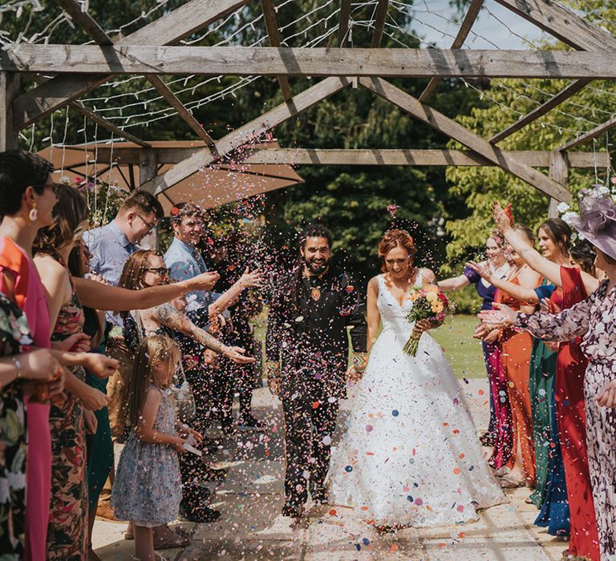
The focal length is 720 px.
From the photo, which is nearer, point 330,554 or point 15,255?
point 15,255

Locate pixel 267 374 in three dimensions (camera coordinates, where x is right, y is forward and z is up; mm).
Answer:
(-275, 4902, -640)

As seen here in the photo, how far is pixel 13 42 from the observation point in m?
3.99

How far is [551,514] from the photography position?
4.12 m

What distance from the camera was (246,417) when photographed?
6.91 meters

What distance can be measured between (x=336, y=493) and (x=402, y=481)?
1.66 ft

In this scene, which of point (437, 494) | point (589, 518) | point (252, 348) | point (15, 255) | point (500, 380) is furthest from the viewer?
point (252, 348)

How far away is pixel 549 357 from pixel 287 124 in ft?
66.0

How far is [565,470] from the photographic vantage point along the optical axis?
12.7 ft

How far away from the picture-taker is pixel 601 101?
12680 mm

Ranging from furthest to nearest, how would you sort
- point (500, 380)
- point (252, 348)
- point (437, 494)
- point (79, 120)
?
point (79, 120), point (252, 348), point (500, 380), point (437, 494)

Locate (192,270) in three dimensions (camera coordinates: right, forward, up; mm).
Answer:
(-856, 5367, 75)

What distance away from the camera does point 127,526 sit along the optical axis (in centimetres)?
432

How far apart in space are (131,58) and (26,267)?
216cm

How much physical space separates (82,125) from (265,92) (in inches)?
313

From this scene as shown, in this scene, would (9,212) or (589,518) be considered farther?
(589,518)

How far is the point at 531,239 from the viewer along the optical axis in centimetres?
547

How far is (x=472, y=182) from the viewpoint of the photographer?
824 inches

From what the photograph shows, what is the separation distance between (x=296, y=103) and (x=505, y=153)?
259 cm

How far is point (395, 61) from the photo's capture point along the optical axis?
13.6 feet

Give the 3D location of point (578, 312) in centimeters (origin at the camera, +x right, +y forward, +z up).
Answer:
(134, 358, -16)

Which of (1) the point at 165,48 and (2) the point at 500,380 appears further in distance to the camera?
(2) the point at 500,380

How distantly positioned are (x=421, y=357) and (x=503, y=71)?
1895 millimetres
